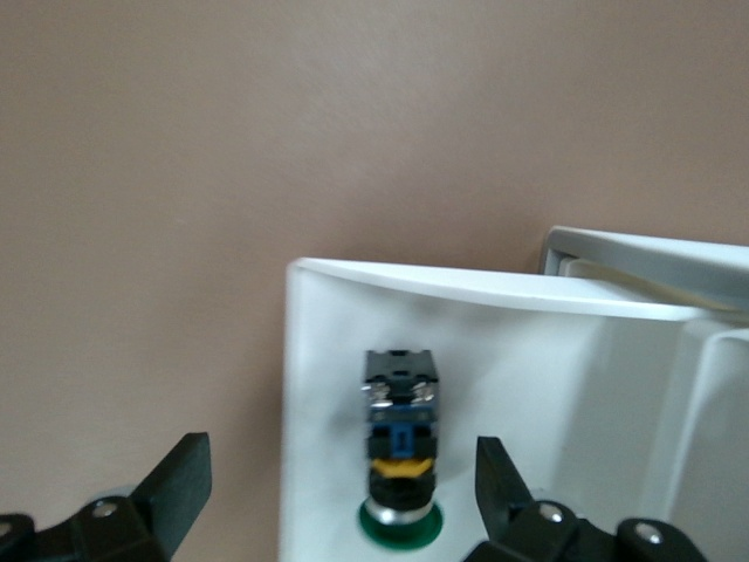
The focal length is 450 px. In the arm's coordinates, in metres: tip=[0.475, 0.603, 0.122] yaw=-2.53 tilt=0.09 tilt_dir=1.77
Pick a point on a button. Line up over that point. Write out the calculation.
Button: at (399, 445)
Where the gripper would land: (358, 381)
Error right in the picture ~ 0.019 m
Error up in the picture ~ -0.012 m
Picture right, in the arm's axes = (cos(yaw), sin(yaw)) = (cos(-2.53), sin(-2.53)) = (-0.819, -0.574)
Picture up, in the arm's axes = (-sin(yaw), cos(yaw)) = (0.574, -0.819)
Move = error right * picture right + error up * picture up = 0.019 * (-0.819, -0.574) + (-0.012) * (0.574, -0.819) = (-0.022, -0.001) m
New position = tip + move = (0.475, 0.603) + (-0.022, -0.001) = (0.453, 0.602) m
Distance to move = sqrt((-0.022)**2 + (-0.001)**2) = 0.022 m
Lined up before the move (within 0.02 m)? 0.022 >= 0.02, so no
